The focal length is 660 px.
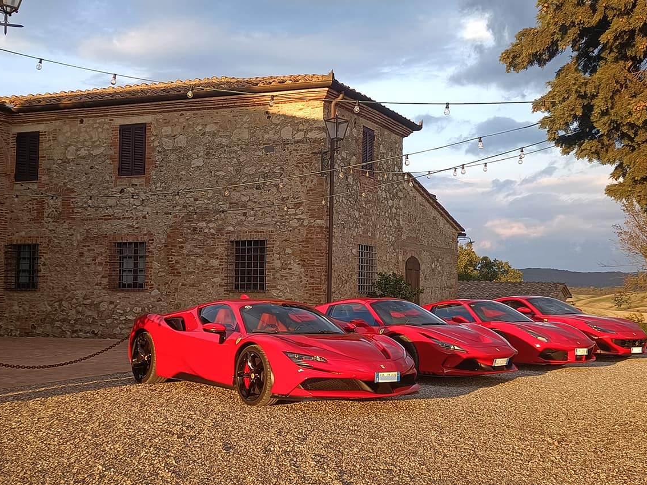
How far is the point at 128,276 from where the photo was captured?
1913cm

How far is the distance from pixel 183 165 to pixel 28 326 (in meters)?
6.92

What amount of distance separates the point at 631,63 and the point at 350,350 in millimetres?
5542

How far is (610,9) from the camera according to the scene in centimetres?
849

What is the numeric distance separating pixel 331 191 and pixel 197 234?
3931mm

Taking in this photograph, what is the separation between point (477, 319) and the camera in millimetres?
11662

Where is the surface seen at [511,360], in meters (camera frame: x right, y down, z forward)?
(2.63, 1.66, 9.25)

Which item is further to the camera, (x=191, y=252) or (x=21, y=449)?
(x=191, y=252)

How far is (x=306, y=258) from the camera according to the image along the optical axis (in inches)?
658

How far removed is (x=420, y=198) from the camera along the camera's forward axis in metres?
22.1

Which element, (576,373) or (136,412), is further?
(576,373)

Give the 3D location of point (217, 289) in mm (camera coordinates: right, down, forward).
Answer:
(-2836, 1243, 17740)

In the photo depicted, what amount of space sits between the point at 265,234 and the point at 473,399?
10399 millimetres

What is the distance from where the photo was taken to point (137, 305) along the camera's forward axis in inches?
735

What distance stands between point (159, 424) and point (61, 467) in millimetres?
1422

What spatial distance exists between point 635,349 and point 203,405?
30.0 feet

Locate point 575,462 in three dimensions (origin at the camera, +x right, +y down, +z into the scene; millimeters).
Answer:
(1883, 1642, 4922)

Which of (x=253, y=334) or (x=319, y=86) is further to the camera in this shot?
(x=319, y=86)

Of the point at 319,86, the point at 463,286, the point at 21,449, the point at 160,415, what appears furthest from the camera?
the point at 463,286

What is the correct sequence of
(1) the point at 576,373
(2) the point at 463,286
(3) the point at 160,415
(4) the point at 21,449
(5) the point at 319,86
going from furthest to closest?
(2) the point at 463,286 → (5) the point at 319,86 → (1) the point at 576,373 → (3) the point at 160,415 → (4) the point at 21,449

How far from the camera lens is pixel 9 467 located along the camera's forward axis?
15.4ft

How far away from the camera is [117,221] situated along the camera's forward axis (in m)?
19.2

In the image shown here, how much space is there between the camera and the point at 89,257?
1943 cm
